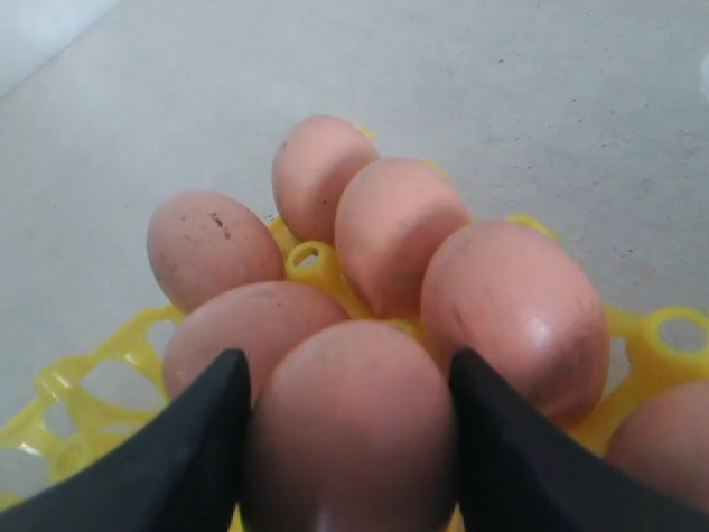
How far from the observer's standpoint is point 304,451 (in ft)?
0.29

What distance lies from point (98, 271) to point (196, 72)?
0.607 feet

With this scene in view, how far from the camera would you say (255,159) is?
0.32 metres

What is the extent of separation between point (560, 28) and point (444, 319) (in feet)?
0.69

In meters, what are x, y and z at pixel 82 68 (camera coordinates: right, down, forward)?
(-0.266, -0.193, 0.536)

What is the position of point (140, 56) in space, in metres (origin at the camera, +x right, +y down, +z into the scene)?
(-0.191, -0.187, 0.488)

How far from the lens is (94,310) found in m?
0.30

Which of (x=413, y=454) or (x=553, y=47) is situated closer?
(x=413, y=454)

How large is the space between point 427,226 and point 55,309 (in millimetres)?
254

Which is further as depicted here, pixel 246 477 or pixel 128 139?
pixel 128 139

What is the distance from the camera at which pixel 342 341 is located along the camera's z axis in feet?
0.33

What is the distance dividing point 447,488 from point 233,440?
1.54 inches

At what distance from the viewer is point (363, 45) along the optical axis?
34.0 cm

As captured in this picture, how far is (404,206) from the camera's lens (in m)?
0.15

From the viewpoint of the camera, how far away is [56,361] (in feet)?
0.94

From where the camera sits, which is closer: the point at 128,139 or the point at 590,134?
the point at 590,134

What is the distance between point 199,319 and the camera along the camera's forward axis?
0.15 metres
